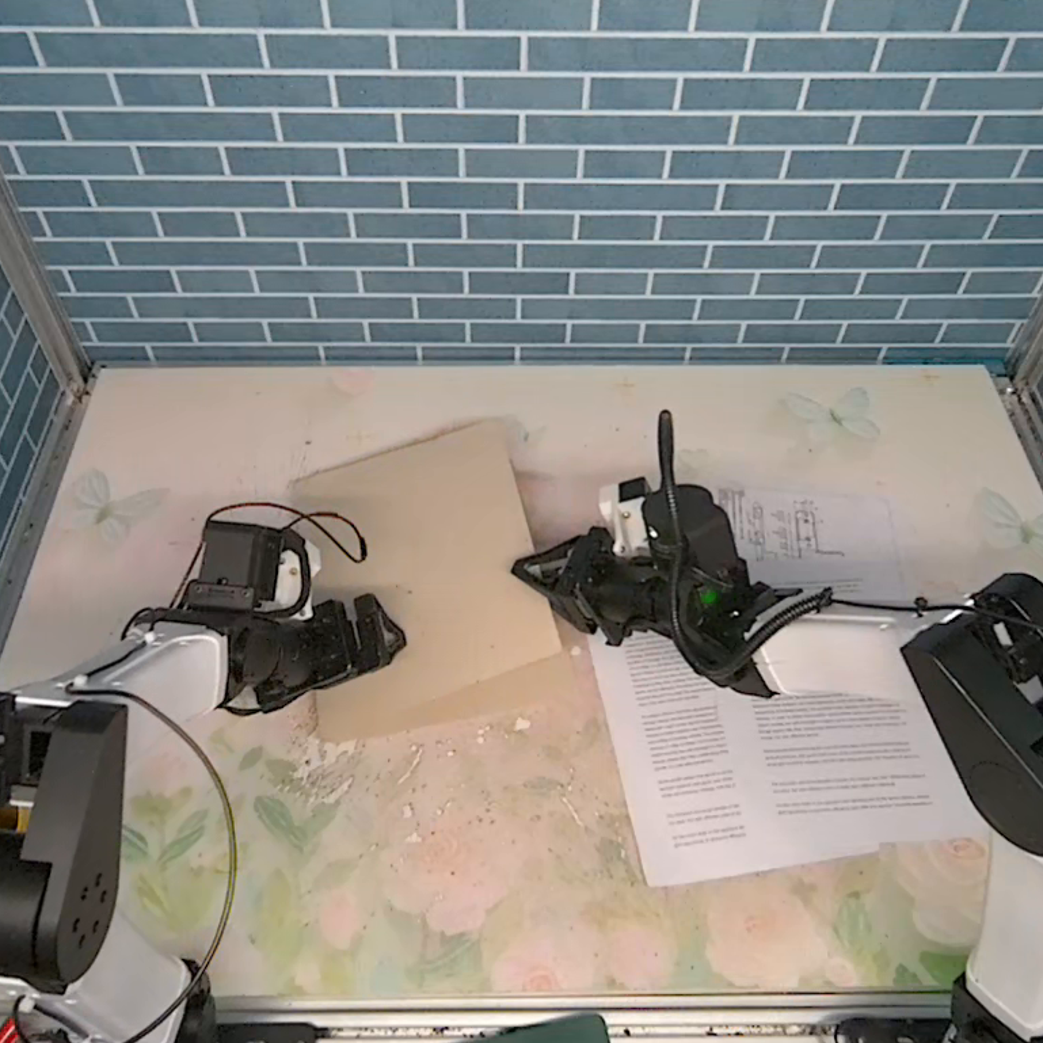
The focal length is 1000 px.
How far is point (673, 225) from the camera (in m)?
1.123
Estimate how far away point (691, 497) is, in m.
0.792
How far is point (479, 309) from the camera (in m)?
1.218
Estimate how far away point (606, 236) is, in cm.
113.6
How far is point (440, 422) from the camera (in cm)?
116.8
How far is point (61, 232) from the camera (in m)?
1.129
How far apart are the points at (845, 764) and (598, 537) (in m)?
0.322
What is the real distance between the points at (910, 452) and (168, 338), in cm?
91.5
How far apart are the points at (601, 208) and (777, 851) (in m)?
0.675
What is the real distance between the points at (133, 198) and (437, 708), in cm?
64.3
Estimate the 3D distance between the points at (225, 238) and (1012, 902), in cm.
97.3
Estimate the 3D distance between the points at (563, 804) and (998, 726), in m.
0.459
